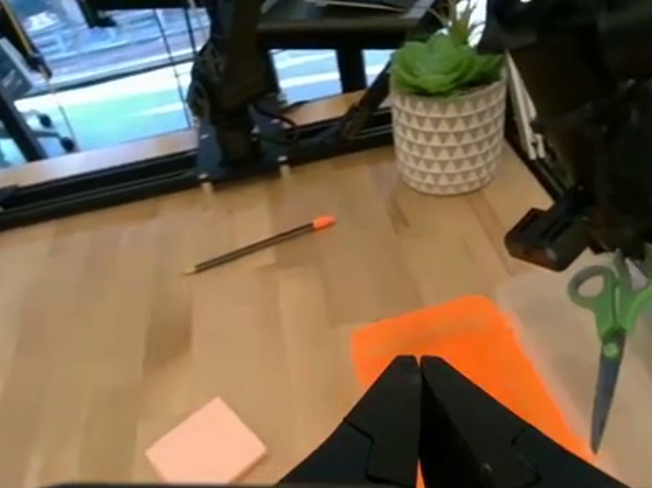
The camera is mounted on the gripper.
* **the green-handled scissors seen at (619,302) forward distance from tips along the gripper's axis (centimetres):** 27.9
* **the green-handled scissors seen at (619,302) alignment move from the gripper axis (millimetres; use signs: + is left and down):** (-177, 90)
